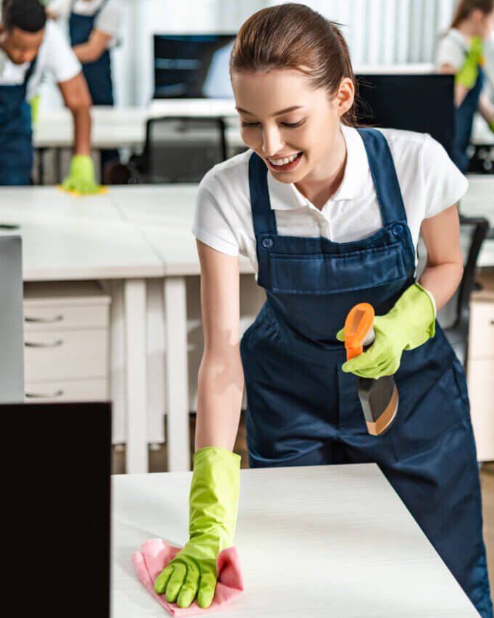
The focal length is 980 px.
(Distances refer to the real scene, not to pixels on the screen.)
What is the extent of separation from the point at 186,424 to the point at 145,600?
154 cm

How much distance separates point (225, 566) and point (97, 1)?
6.15 metres

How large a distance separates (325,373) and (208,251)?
328 millimetres

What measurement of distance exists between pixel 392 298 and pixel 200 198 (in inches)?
14.8

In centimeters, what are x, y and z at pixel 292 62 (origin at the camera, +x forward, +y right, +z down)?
(132, 6, -33)

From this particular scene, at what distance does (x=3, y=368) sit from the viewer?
4.03 feet

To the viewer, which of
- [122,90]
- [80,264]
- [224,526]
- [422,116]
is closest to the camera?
[224,526]

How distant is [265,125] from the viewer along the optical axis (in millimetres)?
1301

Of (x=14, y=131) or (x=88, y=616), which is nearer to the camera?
(x=88, y=616)

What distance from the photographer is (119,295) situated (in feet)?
9.29

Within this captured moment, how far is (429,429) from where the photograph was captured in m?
1.66

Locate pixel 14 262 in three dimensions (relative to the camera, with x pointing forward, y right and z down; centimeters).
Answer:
(122, -29, -6)

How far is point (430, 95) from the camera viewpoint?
3077 millimetres

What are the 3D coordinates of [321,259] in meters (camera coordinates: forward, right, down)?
(1.58, 0.12, -0.08)

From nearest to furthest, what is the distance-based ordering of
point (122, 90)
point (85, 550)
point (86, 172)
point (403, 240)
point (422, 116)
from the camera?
1. point (85, 550)
2. point (403, 240)
3. point (422, 116)
4. point (86, 172)
5. point (122, 90)

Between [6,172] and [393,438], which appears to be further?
[6,172]

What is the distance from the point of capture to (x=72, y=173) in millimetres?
3676

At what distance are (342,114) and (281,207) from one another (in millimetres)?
185

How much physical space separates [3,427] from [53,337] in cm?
208

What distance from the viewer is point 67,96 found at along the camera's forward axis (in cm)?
377

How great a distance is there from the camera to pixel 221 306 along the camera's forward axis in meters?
1.41

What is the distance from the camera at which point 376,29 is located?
8025 mm

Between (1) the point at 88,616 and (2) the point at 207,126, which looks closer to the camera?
(1) the point at 88,616
